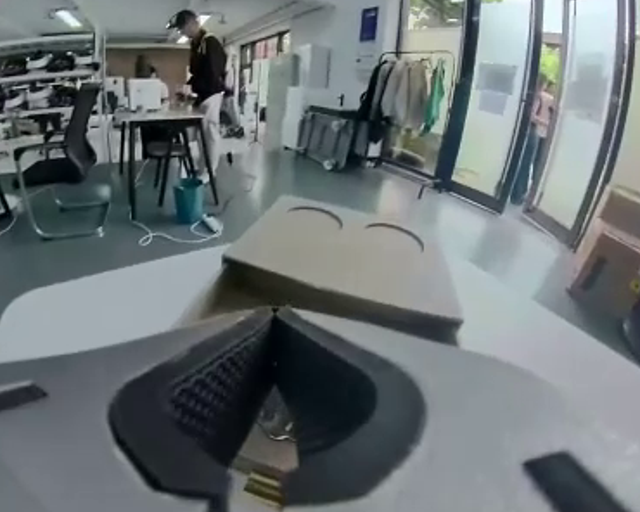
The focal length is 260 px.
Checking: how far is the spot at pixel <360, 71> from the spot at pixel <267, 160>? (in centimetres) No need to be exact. 181 cm
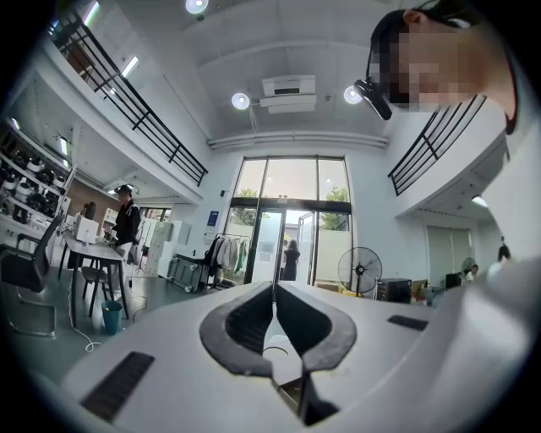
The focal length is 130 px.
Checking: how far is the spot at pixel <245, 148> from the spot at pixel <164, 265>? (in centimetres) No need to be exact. 466 cm
